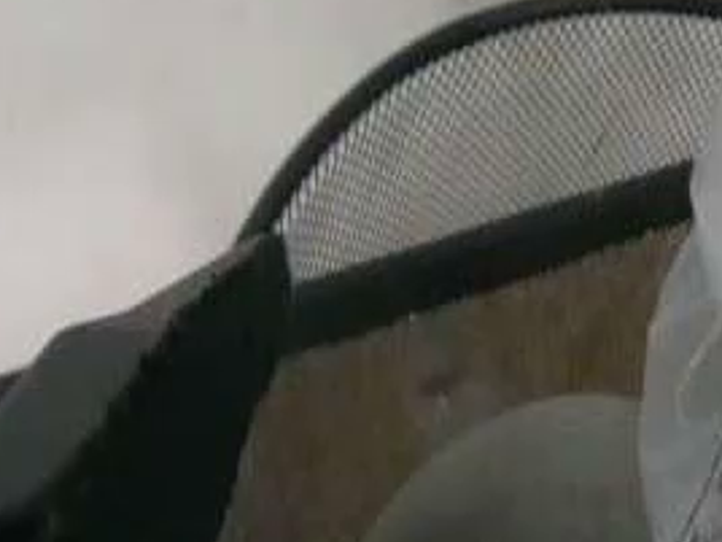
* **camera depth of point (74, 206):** 52.3 cm
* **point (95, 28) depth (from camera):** 45.6 cm
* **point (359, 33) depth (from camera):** 49.3 cm
